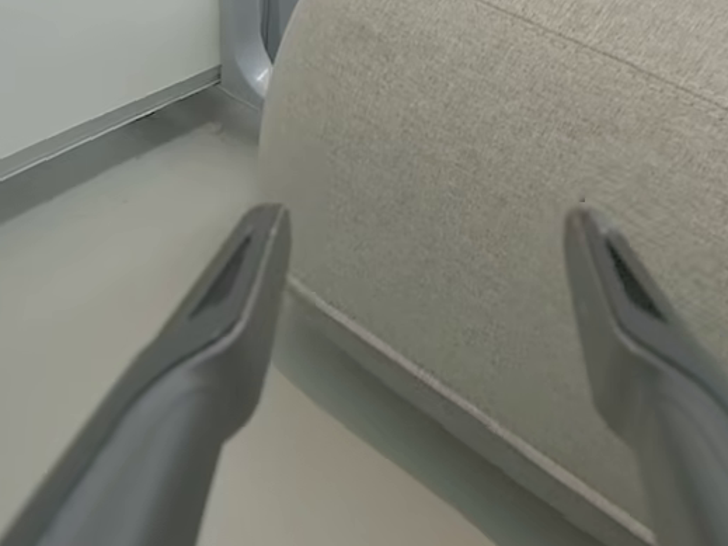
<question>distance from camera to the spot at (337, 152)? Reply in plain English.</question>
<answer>Approximately 35.6 centimeters.</answer>
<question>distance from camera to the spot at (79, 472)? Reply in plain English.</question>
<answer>Approximately 6.7 centimeters.</answer>
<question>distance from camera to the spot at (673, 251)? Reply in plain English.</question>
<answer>Approximately 26.8 centimeters.</answer>
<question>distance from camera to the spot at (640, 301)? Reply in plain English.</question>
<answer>Approximately 8.6 centimeters.</answer>
